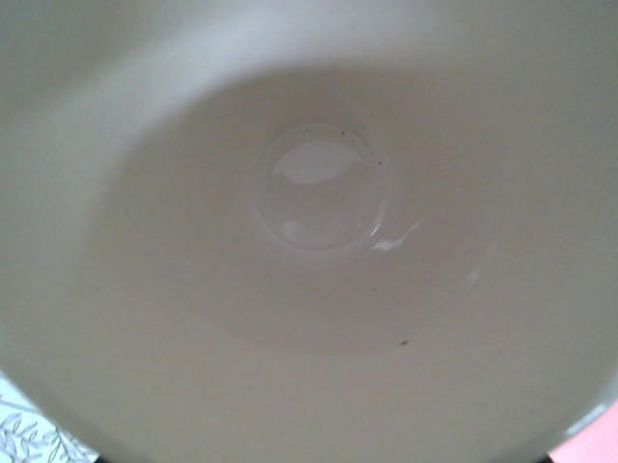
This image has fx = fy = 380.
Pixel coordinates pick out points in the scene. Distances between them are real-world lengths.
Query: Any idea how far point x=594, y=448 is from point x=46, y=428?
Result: 22 cm or so.
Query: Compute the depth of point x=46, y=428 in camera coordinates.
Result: About 15 cm.
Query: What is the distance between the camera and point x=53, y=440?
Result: The depth is 15 cm.
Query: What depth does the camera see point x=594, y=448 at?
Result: It's roughly 16 cm from the lens.
